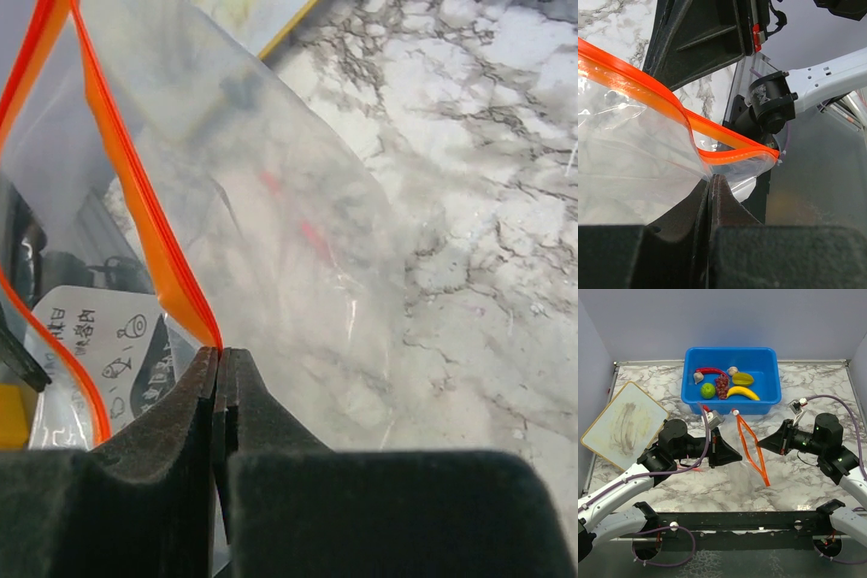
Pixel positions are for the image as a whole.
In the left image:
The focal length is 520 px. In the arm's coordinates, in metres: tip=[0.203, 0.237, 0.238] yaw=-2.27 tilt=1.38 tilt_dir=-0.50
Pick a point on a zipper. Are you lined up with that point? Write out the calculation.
Zipper: at (154, 216)
Spot straight below the gripper: (511, 436)
Gap right in the picture ≈ 0.001 m
Gap up in the picture ≈ 0.035 m
Picture right, in the arm's axes = (cos(yaw), sin(yaw)) = (cos(-2.27), sin(-2.27)) = (-0.644, -0.765)
Picture up, in the arm's axes = (-sin(yaw), cos(yaw)) = (0.765, -0.644)
Move = gap right × picture right + gap up × picture up = 0.001 × (-0.644, -0.765) + 0.035 × (0.765, -0.644) = (0.026, -0.023) m
New position = tip + move = (0.203, 0.237) + (0.026, -0.023) = (0.229, 0.214) m
Distance to move = √(0.026² + (-0.023)²) = 0.035 m
Lined up (within 0.02 m)? 0.035 ≥ 0.02, so no
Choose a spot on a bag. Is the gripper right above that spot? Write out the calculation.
Bag: at (300, 241)
Spot straight below the gripper: (511, 436)
Gap right in the picture ≈ -0.140 m
Gap up in the picture ≈ 0.180 m
Picture right, in the arm's axes = (cos(yaw), sin(yaw)) = (cos(-2.27), sin(-2.27)) = (-0.644, -0.765)
Picture up, in the arm's axes = (-sin(yaw), cos(yaw)) = (0.765, -0.644)
Move = gap right × picture right + gap up × picture up = -0.140 × (-0.644, -0.765) + 0.180 × (0.765, -0.644) = (0.228, -0.009) m
New position = tip + move = (0.203, 0.237) + (0.228, -0.009) = (0.431, 0.228) m
Distance to move = √(0.228² + (-0.009)²) = 0.228 m
Lined up (within 0.02 m)? 0.228 ≥ 0.02, so no
